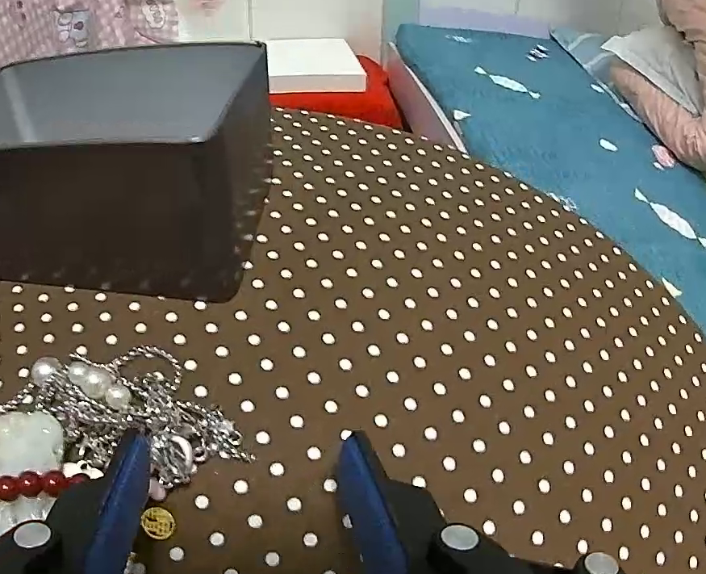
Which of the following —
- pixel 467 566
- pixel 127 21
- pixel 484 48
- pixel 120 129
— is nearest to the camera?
pixel 467 566

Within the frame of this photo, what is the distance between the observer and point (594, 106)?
3.509 ft

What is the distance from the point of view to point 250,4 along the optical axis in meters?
1.216

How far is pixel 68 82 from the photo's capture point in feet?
0.563

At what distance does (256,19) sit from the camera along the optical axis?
1.253 metres

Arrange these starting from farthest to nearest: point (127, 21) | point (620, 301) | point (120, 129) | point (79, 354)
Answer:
point (127, 21) > point (620, 301) > point (79, 354) > point (120, 129)

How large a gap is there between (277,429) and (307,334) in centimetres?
3.9

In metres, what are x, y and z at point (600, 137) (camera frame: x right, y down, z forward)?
(0.549, -0.319, 0.951)

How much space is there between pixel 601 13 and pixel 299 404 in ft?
5.595

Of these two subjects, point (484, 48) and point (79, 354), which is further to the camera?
point (484, 48)

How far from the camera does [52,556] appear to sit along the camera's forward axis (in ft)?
0.197

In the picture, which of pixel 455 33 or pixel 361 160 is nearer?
pixel 361 160

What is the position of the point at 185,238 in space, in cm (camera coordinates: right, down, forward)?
(-5.5, -1.7, 15.8)

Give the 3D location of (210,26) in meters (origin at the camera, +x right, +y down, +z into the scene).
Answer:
(-0.364, -0.748, 1.237)

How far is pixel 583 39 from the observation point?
1.290 metres

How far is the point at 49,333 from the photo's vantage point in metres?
0.162

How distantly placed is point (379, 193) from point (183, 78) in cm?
10.6

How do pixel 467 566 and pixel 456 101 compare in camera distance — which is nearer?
pixel 467 566

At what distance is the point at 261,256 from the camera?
0.655 feet

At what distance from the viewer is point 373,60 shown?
1386 millimetres

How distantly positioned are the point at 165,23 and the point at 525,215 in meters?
1.072

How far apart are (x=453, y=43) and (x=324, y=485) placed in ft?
4.376
